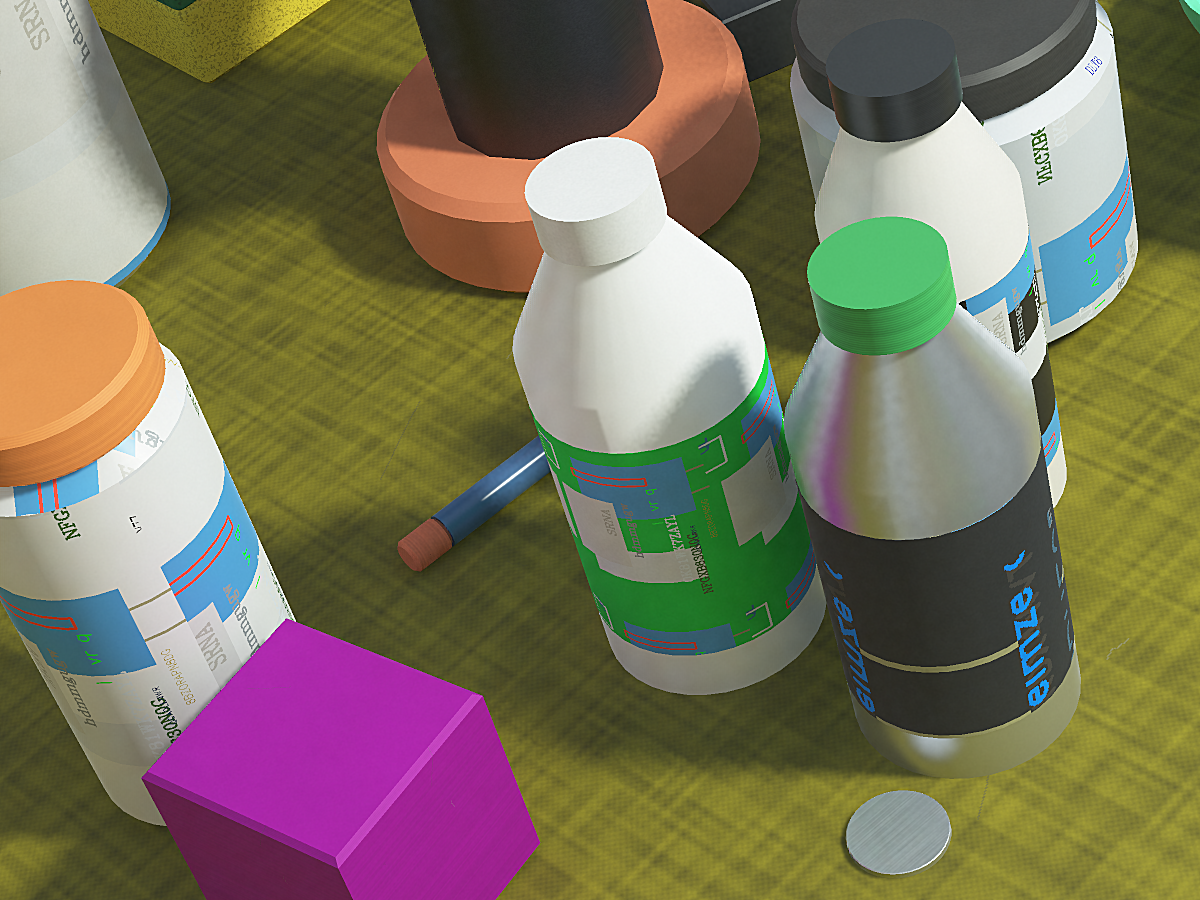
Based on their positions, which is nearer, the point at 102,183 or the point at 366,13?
the point at 102,183

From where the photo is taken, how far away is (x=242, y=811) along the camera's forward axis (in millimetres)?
603

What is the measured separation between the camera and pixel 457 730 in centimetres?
61.0

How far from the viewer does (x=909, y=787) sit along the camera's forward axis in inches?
25.14

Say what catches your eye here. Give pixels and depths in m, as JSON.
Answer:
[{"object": "coin", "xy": [898, 834], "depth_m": 0.626}, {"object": "jar", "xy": [120, 530], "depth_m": 0.609}]

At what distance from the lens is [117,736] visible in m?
0.65

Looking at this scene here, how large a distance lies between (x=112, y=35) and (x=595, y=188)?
1.398 ft

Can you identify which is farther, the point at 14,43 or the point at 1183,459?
the point at 14,43

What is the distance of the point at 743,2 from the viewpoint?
84.9 centimetres

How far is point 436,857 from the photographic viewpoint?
0.62 meters

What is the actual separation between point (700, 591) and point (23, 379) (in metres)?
0.17

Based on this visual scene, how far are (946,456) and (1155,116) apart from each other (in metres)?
0.27

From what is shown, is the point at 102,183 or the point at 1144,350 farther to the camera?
the point at 102,183

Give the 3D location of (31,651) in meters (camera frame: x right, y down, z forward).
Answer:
(-0.137, 0.049, 0.647)

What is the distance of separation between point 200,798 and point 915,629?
0.17 meters

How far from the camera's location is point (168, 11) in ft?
3.01

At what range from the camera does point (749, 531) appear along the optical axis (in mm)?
643

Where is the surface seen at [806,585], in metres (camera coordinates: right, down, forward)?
(0.052, 0.034, 0.671)
